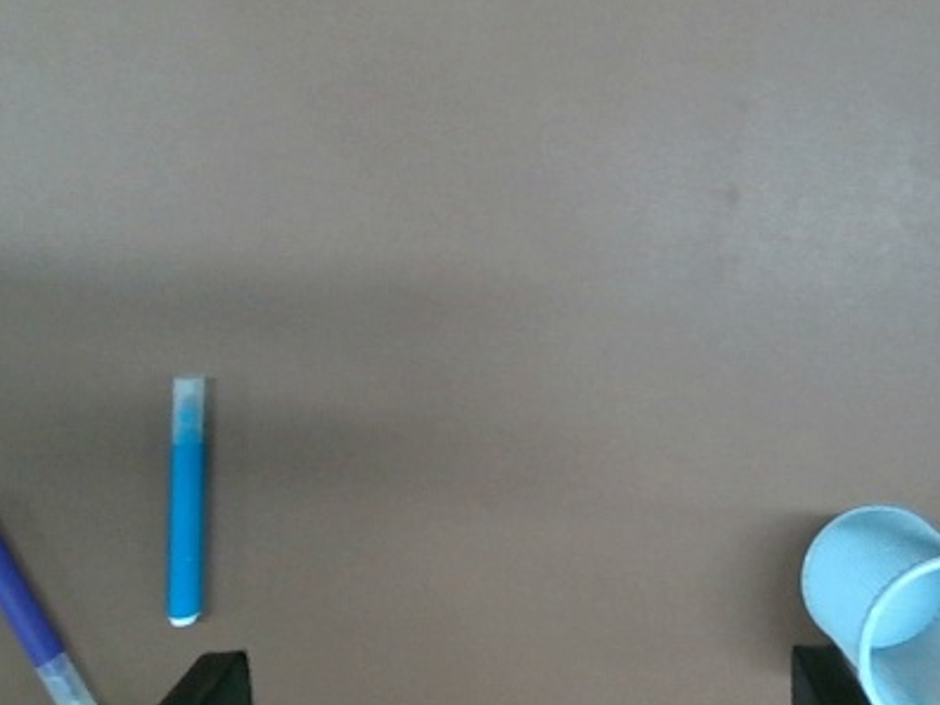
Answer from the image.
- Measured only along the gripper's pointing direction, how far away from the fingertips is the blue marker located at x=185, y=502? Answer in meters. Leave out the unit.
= 0.31
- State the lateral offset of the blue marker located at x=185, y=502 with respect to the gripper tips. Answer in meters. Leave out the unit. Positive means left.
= +0.19
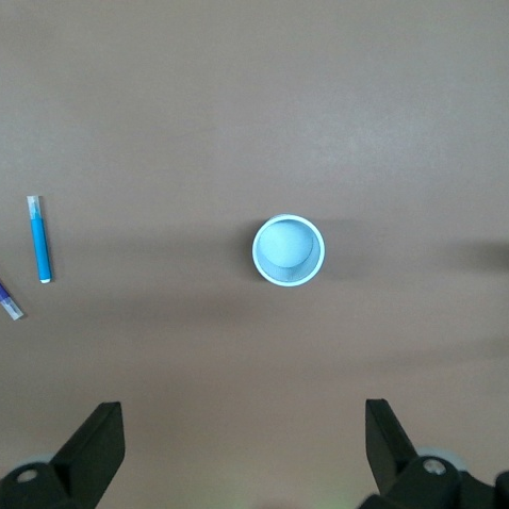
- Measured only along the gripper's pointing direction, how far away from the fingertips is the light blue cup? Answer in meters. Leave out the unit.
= 0.45
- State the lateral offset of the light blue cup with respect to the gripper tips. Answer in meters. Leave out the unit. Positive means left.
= -0.04
